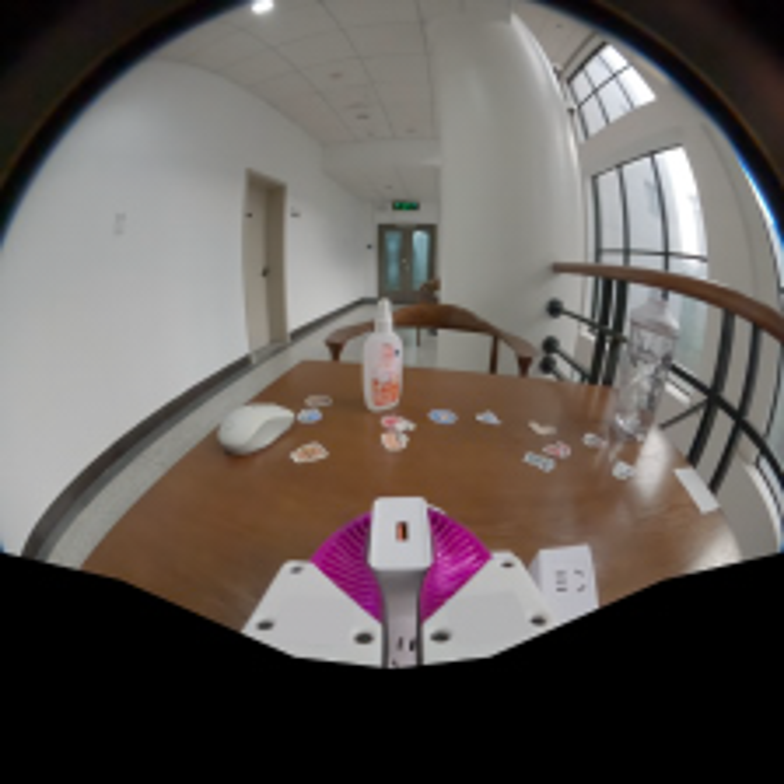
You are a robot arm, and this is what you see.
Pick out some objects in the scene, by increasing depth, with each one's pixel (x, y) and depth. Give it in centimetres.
1. white paper card: [565, 575], 14.2 cm
2. small sticker: [621, 470], 28.3 cm
3. clear plastic bottle: [645, 362], 29.9 cm
4. white computer mouse: [243, 432], 31.0 cm
5. small sticker: [309, 453], 32.9 cm
6. small sticker: [558, 449], 33.6 cm
7. small sticker: [393, 442], 35.6 cm
8. white spray bottle: [383, 351], 38.9 cm
9. brown wooden chair: [428, 316], 107.2 cm

